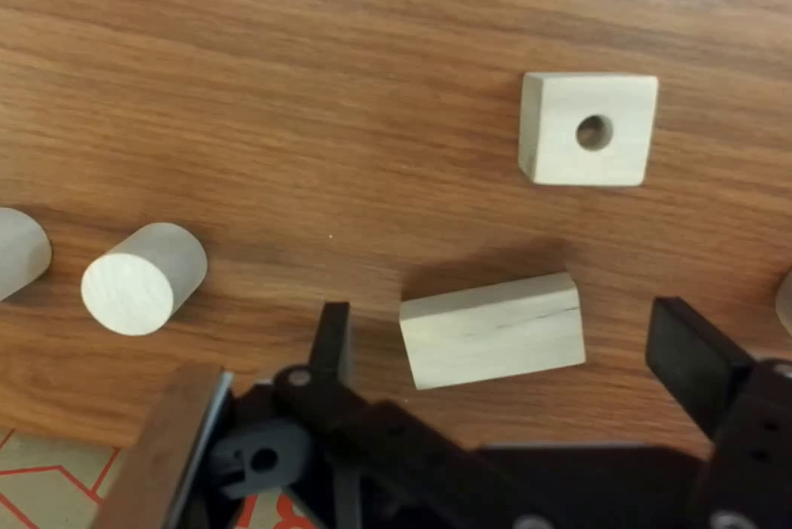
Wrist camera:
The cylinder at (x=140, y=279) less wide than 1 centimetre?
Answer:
No.
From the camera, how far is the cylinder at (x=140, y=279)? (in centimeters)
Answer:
Looks like 17.3 centimetres.
